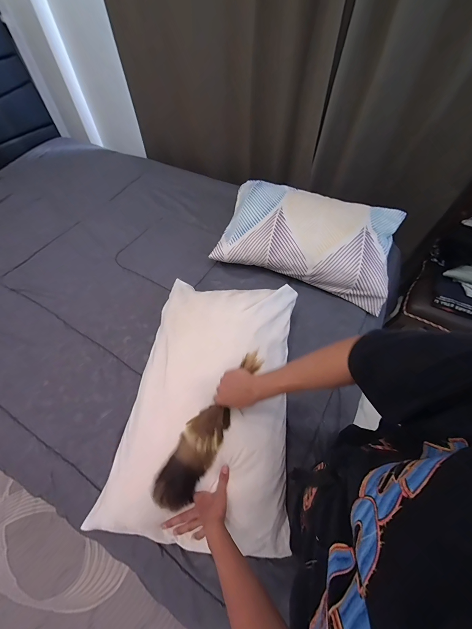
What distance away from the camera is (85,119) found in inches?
58.12

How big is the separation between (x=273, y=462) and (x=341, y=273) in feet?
1.96

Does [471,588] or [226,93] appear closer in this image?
[471,588]

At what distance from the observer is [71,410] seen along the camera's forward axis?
0.76m

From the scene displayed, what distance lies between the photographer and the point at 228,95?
3.868 ft

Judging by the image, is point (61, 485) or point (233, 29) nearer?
point (61, 485)

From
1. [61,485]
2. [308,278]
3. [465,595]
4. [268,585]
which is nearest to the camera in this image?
[465,595]

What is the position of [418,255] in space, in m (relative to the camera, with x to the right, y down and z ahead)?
(0.870, -0.284, 1.286)

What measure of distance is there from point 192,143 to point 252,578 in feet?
5.51

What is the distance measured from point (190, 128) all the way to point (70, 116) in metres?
0.68

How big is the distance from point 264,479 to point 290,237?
0.69m

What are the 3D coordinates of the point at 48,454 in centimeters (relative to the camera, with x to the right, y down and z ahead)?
(-49.0, 36.5, 70.4)

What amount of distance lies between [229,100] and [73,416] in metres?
1.38

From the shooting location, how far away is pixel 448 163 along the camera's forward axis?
938 mm

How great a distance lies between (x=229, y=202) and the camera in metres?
1.18

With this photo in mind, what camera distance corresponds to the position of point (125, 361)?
839mm

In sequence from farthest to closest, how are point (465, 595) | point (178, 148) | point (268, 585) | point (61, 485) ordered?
point (178, 148), point (61, 485), point (268, 585), point (465, 595)

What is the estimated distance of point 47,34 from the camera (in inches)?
46.50

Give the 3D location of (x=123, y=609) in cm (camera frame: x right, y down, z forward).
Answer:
(-31.3, 82.1, 75.1)

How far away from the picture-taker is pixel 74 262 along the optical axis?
102.1 centimetres

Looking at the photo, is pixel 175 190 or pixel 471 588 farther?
pixel 175 190

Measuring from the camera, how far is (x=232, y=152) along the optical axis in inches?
54.10

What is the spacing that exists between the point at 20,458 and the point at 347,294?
3.541 feet
